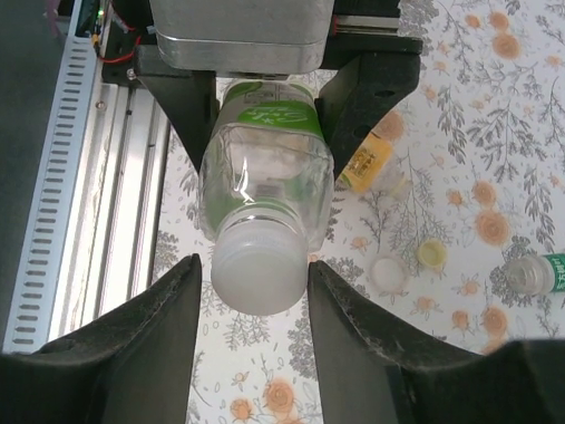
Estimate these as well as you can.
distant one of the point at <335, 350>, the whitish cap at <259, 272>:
whitish cap at <259, 272>
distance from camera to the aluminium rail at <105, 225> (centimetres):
45.1
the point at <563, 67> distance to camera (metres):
0.608
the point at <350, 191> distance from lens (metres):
0.506
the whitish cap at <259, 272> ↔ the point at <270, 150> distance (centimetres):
5.2
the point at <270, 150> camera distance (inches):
6.7
